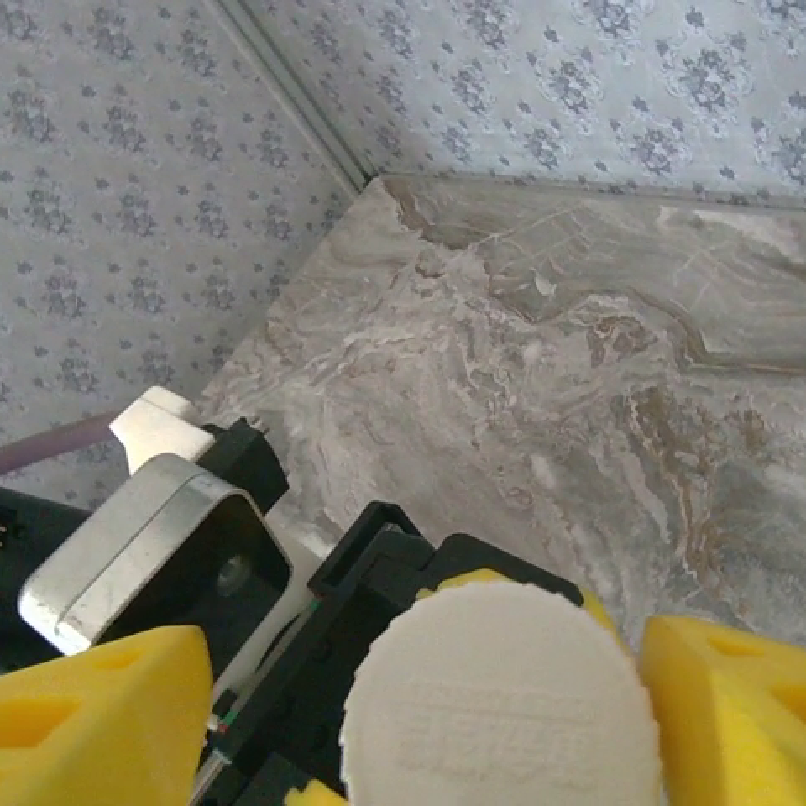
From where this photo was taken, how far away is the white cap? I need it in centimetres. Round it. About 8 centimeters.
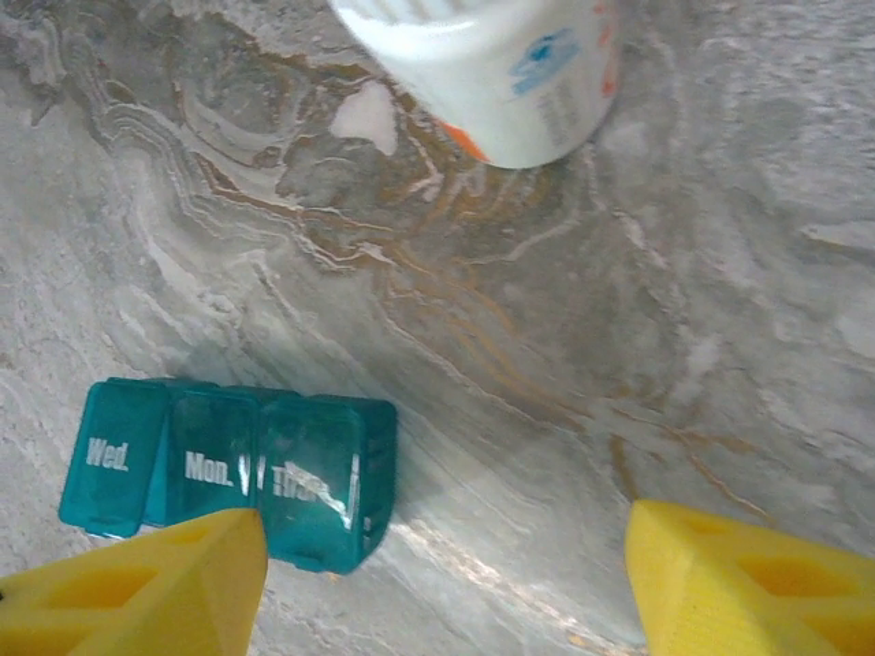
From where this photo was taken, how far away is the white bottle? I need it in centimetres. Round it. About 8 centimeters.
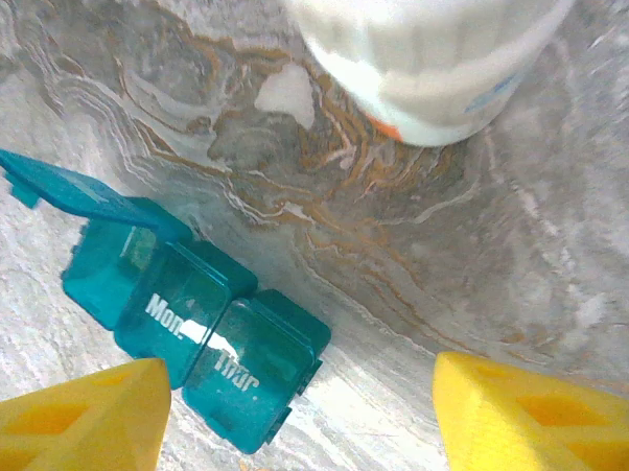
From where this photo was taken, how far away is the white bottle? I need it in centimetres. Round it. About 5 centimeters.
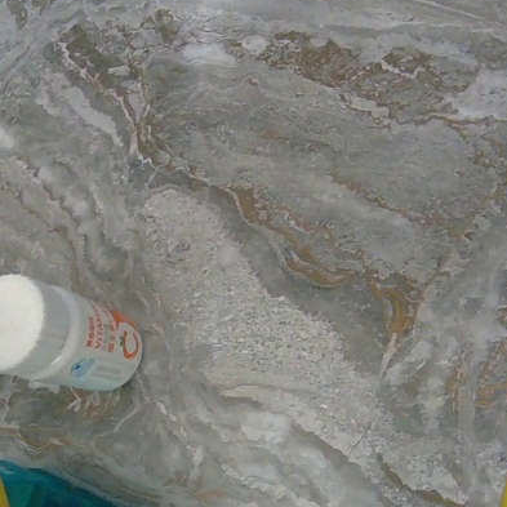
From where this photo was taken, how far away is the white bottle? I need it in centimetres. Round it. About 20 centimeters.
